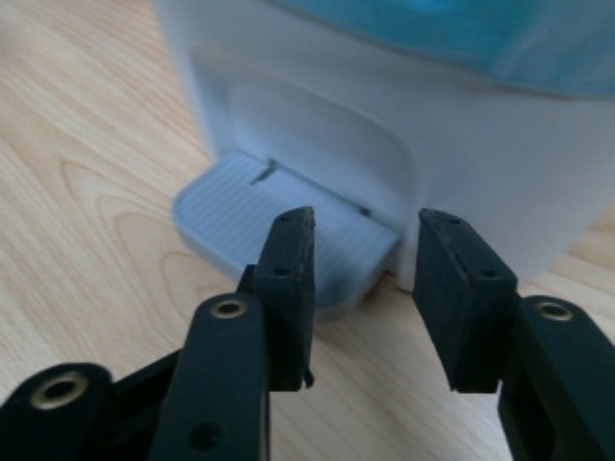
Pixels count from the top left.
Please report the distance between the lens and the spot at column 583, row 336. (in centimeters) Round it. About 6 cm.
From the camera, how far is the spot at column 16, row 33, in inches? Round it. Maybe 10 in.
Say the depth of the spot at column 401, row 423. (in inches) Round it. The camera is 5 in from the spot at column 401, row 423.
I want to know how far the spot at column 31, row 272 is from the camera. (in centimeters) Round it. Roughly 16 cm from the viewpoint.
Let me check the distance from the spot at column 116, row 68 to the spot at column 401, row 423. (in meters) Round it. Roughly 0.23 m.
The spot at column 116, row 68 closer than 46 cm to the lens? yes
